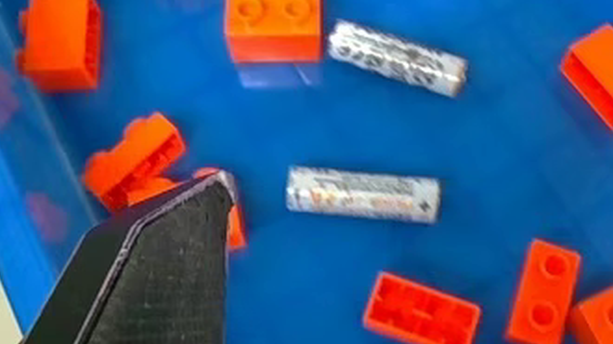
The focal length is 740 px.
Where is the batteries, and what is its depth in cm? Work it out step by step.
Pixel: (396, 54)
Edge pixels: (330, 37), (464, 80)
Size in the image = √((464 − 330)² + (80 − 37)²) = 141 px
Actual size ≈ 4.4 cm
Distance = focal length × actual size ÷ size in the image = 740 × 4.4 ÷ 141 = 23.1 cm
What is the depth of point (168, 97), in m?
0.22
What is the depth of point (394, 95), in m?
0.23
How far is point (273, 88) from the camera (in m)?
0.23
